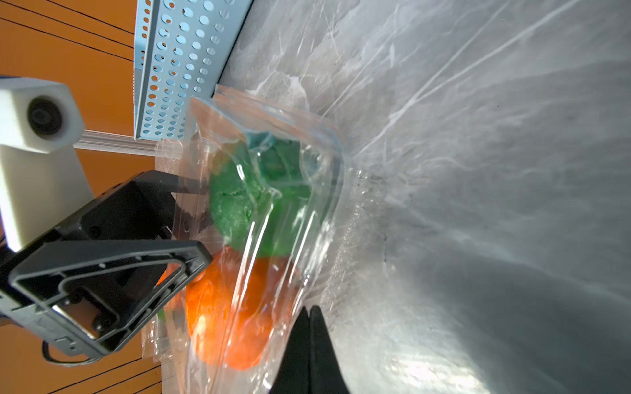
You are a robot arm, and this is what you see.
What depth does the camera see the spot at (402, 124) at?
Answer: 0.11 m
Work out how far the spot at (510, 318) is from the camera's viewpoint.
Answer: 0.08 m
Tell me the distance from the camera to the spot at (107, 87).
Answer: 0.57 m
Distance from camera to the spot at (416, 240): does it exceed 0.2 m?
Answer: no
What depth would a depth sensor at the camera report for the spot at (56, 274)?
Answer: 0.11 m
